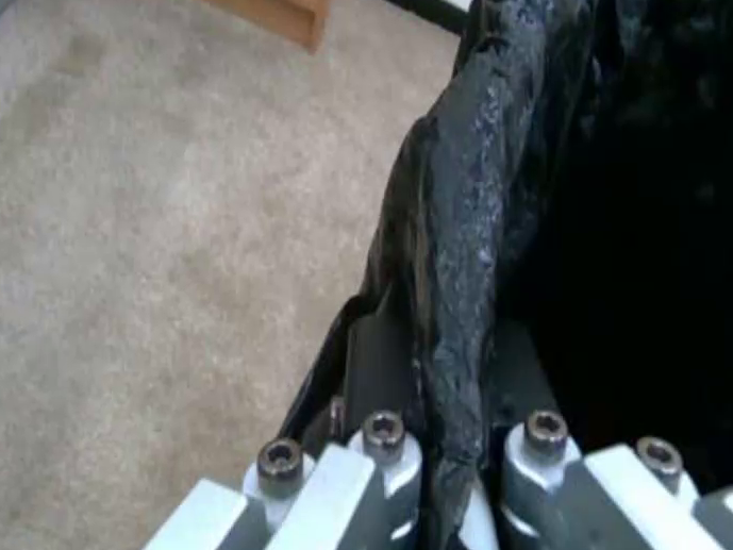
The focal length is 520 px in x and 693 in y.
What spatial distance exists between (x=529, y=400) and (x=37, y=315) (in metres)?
0.506

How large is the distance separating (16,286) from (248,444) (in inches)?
9.53

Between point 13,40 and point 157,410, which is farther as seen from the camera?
point 13,40

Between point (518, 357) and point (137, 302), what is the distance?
490mm

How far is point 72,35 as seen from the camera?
73.6 cm

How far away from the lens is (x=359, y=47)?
1024mm

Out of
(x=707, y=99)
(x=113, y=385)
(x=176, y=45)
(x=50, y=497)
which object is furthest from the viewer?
(x=176, y=45)

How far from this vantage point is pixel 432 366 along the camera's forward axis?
0.092 metres

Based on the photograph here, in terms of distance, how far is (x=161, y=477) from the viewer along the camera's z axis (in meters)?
0.435

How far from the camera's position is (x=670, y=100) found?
6.77 inches

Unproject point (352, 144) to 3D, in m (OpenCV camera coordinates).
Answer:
(-0.019, -0.152, 0.821)

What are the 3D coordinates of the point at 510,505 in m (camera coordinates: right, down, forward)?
(0.025, 0.030, 0.087)

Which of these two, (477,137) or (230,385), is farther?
(230,385)

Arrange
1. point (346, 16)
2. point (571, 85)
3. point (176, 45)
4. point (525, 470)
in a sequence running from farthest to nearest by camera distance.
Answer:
point (346, 16) → point (176, 45) → point (571, 85) → point (525, 470)

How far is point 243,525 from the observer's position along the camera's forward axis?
0.248 feet

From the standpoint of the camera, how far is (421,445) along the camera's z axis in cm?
9.1

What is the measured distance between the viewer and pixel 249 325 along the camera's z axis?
1.823 ft

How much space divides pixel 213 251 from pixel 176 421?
0.177m

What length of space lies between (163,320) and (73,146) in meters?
0.220

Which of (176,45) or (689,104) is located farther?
(176,45)

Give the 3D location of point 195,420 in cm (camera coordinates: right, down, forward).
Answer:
(-15.4, 10.0, 47.4)

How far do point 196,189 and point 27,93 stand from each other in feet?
0.710

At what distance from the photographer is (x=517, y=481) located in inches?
3.32
